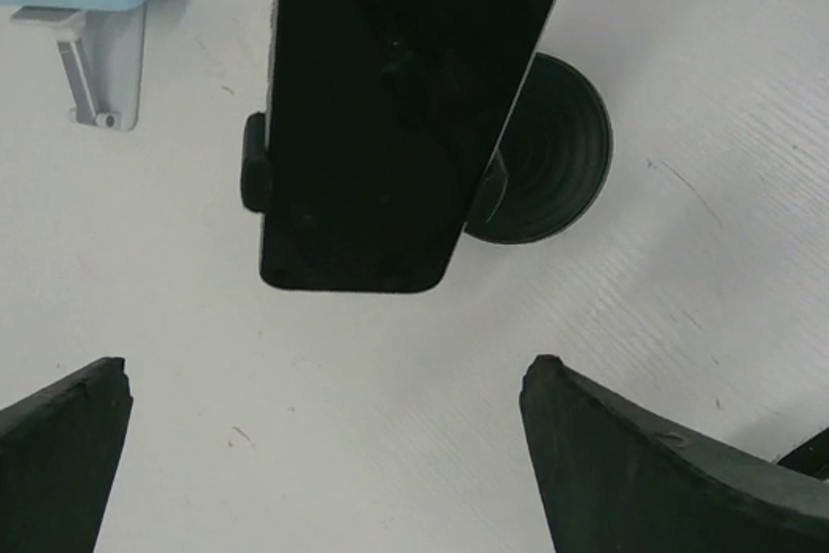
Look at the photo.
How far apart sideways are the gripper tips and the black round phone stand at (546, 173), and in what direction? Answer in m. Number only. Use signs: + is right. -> 0.124
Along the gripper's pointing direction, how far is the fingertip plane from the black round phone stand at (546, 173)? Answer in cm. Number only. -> 21.6
